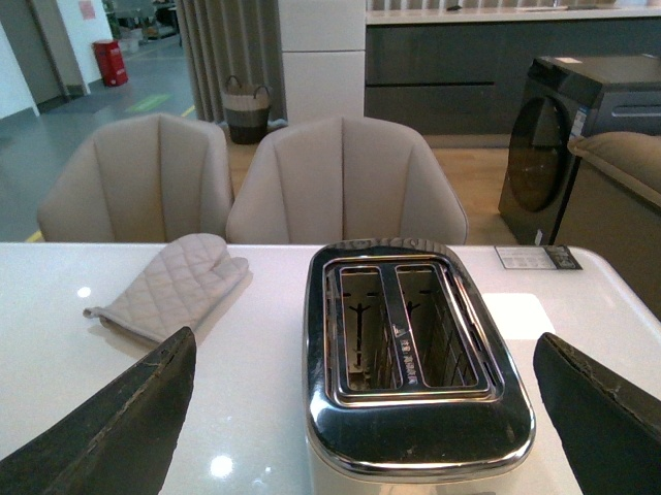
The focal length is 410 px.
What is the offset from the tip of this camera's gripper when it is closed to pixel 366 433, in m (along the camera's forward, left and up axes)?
(0.149, -0.014, -0.088)

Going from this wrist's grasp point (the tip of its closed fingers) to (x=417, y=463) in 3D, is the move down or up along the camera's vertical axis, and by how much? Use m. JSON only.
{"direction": "down", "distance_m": 0.100}

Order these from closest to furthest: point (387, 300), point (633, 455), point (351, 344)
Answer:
point (633, 455), point (387, 300), point (351, 344)

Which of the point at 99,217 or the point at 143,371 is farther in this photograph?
the point at 99,217

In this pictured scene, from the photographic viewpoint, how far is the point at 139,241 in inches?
40.51

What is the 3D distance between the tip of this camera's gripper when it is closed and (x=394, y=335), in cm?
22.6

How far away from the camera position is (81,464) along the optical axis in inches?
2.38

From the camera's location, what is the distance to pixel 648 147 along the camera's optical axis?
1272 mm

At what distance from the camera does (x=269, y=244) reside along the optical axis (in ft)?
2.872

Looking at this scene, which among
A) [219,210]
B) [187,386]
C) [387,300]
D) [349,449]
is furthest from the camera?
[219,210]

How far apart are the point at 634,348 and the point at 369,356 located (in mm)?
394

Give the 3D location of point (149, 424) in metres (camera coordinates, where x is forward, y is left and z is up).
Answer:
(0.077, 0.034, -0.033)

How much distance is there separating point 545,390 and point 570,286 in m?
0.671

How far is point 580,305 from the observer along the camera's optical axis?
632 millimetres

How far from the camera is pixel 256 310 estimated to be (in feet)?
2.061

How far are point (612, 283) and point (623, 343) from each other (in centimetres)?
14.5

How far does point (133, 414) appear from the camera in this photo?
0.237 ft

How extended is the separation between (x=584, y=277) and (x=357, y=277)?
1.629 ft

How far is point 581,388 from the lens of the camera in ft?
0.271

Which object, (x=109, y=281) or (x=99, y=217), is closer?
(x=109, y=281)

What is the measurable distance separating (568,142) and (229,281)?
1.536 metres

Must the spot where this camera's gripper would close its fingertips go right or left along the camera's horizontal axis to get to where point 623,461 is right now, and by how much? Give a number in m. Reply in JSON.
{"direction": "right", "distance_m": 0.045}

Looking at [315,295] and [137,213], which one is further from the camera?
[137,213]

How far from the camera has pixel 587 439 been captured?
8.2 centimetres

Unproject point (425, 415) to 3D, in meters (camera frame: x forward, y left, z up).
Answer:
(0.259, -0.060, -0.103)

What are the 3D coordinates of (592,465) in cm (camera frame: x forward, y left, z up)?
(8.2, -5.2, -4.3)

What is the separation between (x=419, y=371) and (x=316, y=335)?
0.082 metres
